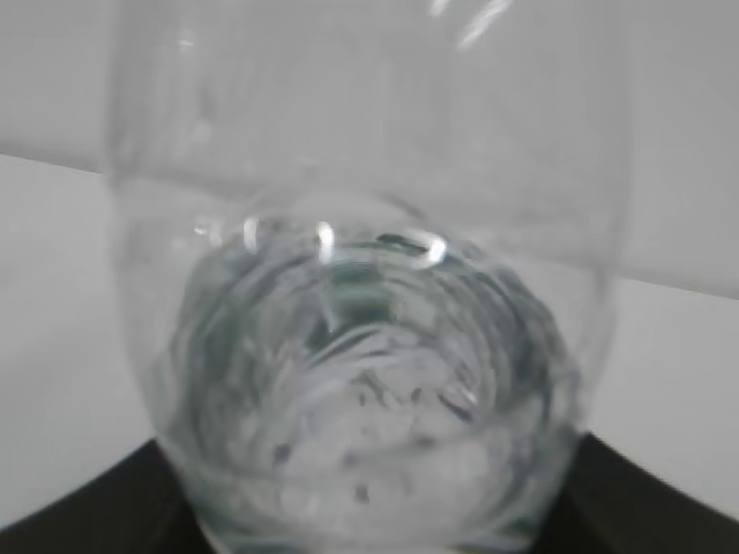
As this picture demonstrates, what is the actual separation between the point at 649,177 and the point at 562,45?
0.467ft

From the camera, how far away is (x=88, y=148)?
656mm

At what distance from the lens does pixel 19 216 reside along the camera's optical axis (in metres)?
0.570

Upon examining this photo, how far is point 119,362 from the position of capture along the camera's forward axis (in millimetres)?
372

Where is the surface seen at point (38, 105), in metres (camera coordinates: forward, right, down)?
(0.647, -0.377, -0.170)

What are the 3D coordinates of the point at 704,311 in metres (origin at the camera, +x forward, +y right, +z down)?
(0.435, 0.253, 0.042)

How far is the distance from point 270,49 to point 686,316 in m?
0.367

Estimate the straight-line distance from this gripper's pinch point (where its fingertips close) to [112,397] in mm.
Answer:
277

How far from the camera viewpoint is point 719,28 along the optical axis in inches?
15.12

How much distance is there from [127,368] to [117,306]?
0.246 ft

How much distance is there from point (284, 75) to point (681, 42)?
10.96 inches

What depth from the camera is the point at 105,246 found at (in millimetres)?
519

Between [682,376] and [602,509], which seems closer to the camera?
[602,509]

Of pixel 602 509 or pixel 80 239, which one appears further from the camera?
pixel 80 239

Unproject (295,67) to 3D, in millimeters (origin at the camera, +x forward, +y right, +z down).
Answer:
(408, -56, -135)

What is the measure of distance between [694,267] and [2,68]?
731 millimetres

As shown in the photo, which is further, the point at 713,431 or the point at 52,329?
the point at 52,329

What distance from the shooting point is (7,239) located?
1.724ft

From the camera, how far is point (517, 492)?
0.092m

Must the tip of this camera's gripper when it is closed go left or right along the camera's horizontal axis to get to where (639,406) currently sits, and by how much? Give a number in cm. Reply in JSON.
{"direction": "right", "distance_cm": 16.0}

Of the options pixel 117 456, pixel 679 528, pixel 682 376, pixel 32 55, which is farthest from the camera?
pixel 32 55

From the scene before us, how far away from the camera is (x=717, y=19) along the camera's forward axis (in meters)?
0.382

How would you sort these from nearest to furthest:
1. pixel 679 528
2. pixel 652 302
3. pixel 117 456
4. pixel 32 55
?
1. pixel 679 528
2. pixel 117 456
3. pixel 652 302
4. pixel 32 55

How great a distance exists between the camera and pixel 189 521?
0.232 feet

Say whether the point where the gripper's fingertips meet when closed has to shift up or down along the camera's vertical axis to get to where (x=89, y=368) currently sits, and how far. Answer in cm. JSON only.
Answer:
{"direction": "down", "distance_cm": 4.7}

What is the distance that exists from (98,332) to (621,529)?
40.3 centimetres

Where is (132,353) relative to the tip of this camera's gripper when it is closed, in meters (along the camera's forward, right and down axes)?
(0.249, -0.155, 0.038)
